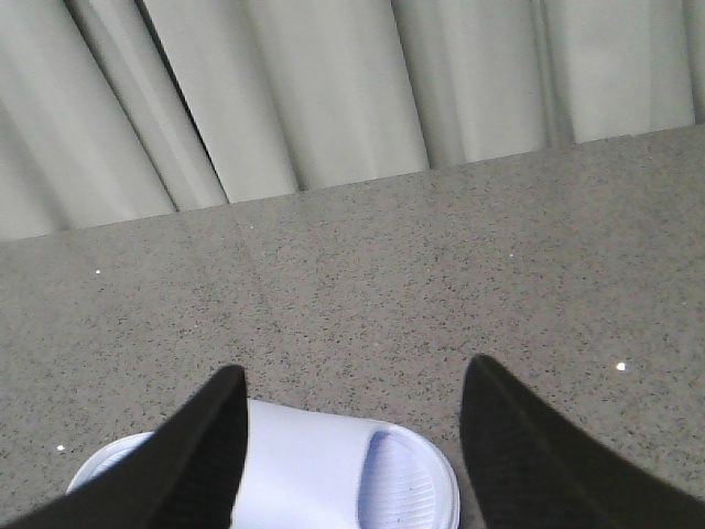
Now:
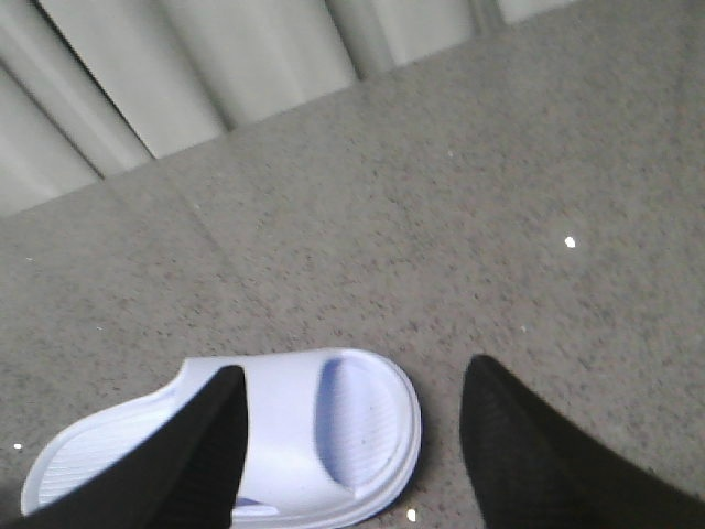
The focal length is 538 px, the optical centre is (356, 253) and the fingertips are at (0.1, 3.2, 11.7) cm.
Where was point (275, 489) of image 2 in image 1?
out of view
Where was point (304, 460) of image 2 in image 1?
[345, 523]
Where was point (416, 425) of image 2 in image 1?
[455, 516]
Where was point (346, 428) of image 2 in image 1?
[384, 503]
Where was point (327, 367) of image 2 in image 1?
[374, 438]
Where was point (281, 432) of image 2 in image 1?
[324, 491]
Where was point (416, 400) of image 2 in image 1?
[458, 491]
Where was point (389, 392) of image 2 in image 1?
[431, 477]
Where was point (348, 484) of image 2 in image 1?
out of view
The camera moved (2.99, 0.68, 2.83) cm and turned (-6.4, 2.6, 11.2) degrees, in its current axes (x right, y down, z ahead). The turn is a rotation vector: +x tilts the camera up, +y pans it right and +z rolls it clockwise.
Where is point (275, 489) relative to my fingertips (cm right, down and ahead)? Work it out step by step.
Match in image 1: out of view, so can't triangulate
Depth by eye ≈ 25.5 cm
Right of the camera = (x − centre x) × depth / focal length = (275 − 356) × 25.5 / 538 = -3.8 cm
Down from the camera = (y − centre y) × depth / focal length = (489 − 253) × 25.5 / 538 = 11.2 cm
From the fingertips = (right, down, depth) − fingertips = (-3.8, 11.2, 25.5) − (0.1, 3.2, 11.7) = (-3.9, 8.0, 13.8) cm
Would the fingertips close on that exact spot? no
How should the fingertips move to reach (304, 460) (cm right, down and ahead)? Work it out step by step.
Match in image 1: (345, 523)
Lens distortion: small
With the camera's turn undone = (345, 523) rotated by (6.4, -2.6, -11.2) degrees = (366, 451)
Disparity in x = 366 − 304 = 62 px
Pixels from centre = 366 − 356 = 10 px
Depth = (focal length × move right − pixels from centre × move ahead) / disparity = (538 × 2.99 − 10 × 2.83) / 62 = (1608.62 − 28.3) / 62 = 1580.32 / 62 = 25.5 cm
Right of the camera = (x − centre x) × depth / focal length = (304 − 356) × 25.5 / 538 = -2.5 cm
Down from the camera = (y − centre y) × depth / focal length = (460 − 253) × 25.5 / 538 = 9.8 cm
From the fingertips = (right, down, depth) − fingertips = (-2.5, 9.8, 25.5) − (0.1, 3.2, 11.7) = (-2.6, 6.6, 13.8) cm
Would the fingertips close on that exact spot? no
